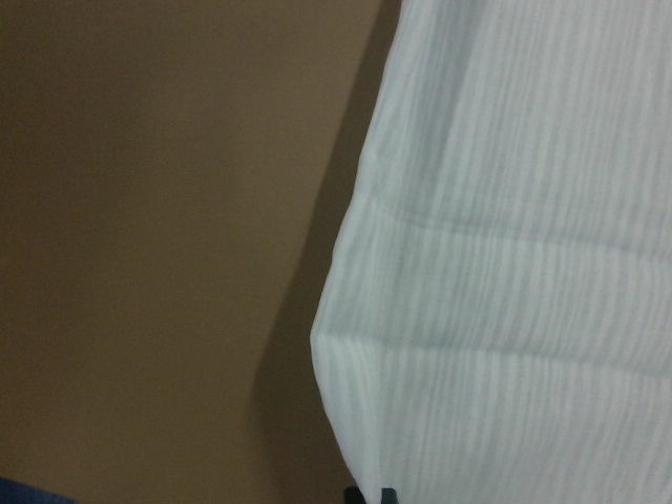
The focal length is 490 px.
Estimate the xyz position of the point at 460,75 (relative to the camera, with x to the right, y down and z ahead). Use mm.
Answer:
(45, -66, 178)

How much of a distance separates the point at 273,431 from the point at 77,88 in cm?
14.4

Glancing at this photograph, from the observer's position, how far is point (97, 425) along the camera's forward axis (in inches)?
6.82

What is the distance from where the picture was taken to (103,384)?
6.85 inches

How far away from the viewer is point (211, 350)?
0.17 meters

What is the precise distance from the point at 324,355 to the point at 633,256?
117 mm

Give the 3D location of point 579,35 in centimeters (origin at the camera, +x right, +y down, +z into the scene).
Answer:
(8.9, -8.1, 17.9)

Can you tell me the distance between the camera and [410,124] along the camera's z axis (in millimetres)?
177

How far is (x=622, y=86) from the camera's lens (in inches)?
7.03

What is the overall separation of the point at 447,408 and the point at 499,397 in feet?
0.06

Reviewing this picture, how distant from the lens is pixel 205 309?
0.17 m

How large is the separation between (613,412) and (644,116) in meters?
0.11

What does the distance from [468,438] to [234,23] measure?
17.4 cm

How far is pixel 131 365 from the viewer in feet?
0.57

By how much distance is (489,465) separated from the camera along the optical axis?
0.574 feet

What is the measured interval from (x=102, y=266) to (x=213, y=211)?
45 mm

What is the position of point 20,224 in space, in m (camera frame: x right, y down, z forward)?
(-0.115, -0.011, 0.177)

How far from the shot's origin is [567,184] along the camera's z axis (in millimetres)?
177
